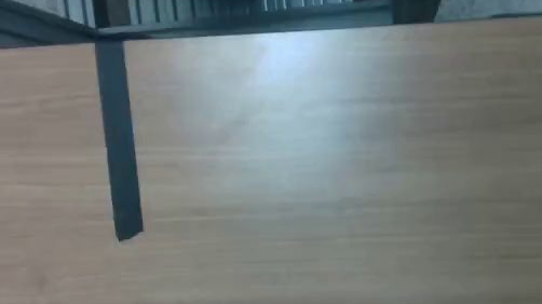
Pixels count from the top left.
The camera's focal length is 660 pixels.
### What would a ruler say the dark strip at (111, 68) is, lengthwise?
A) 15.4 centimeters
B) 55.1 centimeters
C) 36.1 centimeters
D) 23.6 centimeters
A)

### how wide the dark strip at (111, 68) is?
2.2 centimeters

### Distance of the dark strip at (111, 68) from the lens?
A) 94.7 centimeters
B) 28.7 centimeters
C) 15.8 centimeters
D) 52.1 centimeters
D)

